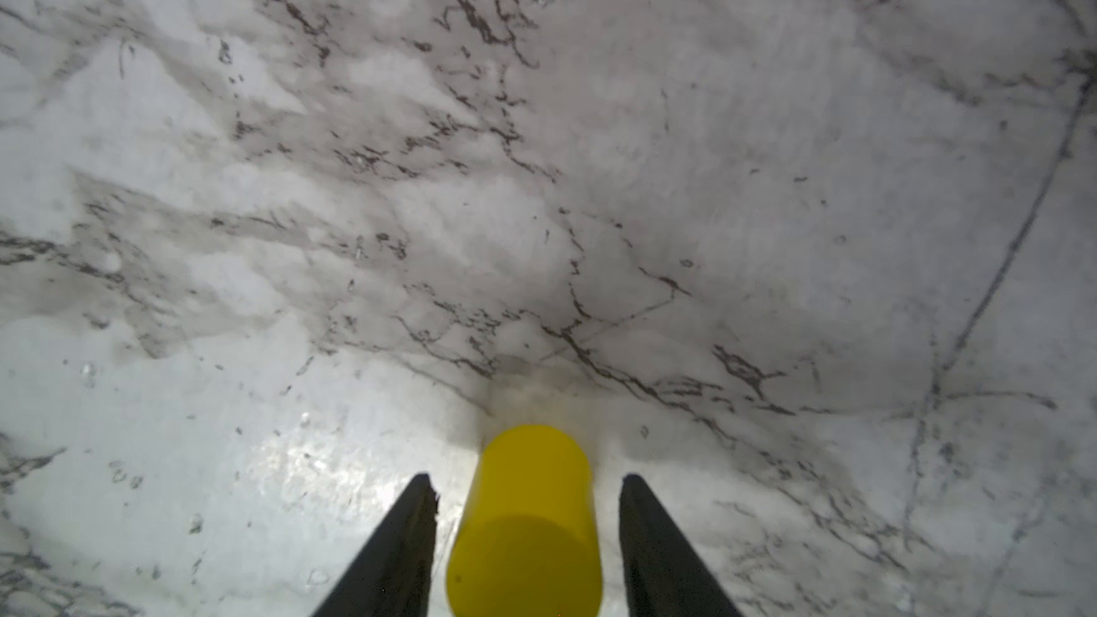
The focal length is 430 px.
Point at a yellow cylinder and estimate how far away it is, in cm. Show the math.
Pixel: (523, 575)
Opposite edges: (455, 539), (596, 539)
Size in pixels = 596 − 455 = 141 px
Actual size ≈ 2.6 cm
Depth = focal length × actual size ÷ size in pixels = 430 × 2.6 ÷ 141 = 7.9 cm
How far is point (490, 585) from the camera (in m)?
0.079
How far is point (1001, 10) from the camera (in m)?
0.089
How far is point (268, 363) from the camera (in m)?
0.109
